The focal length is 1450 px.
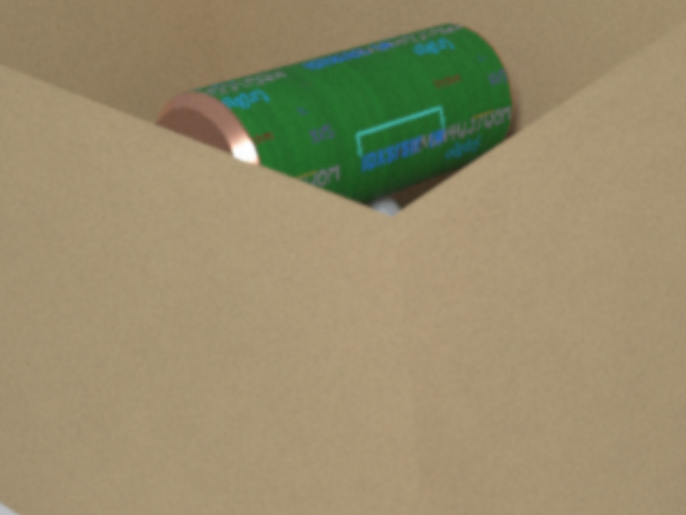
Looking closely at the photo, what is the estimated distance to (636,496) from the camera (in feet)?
1.622

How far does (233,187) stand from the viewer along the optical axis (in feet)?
1.264

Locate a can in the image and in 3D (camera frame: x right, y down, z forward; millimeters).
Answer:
(360, 113), at (6, -47, 480)

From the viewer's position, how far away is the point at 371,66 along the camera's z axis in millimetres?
495

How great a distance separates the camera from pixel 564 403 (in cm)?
43.5

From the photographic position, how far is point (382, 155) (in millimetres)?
487

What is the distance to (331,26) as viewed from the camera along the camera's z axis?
62.6 centimetres

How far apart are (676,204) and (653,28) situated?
0.279 feet

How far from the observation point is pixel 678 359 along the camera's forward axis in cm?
48.5

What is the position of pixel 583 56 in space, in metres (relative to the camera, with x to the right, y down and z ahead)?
(0.089, -0.074, 0.534)

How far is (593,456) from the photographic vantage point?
0.461m

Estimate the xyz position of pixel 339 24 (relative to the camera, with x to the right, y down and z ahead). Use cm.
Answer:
(-0.1, -9.9, 62.1)
